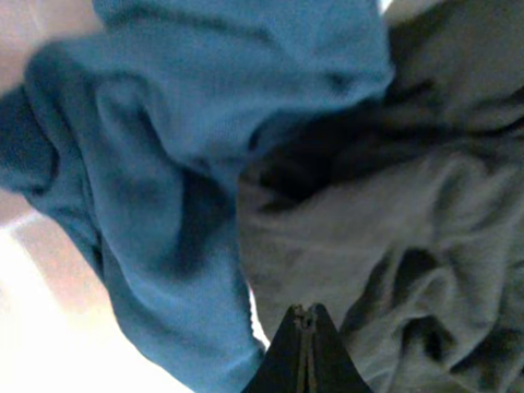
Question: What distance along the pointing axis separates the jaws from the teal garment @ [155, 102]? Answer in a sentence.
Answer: Counting only the direction the gripper points, the teal garment @ [155, 102] is ahead of the jaw tips by 0.066 m.

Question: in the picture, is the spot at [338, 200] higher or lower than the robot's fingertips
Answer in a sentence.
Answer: The spot at [338, 200] is higher in the picture.

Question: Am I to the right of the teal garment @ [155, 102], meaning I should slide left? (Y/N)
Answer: Y.

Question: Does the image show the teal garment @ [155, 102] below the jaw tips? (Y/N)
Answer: N.

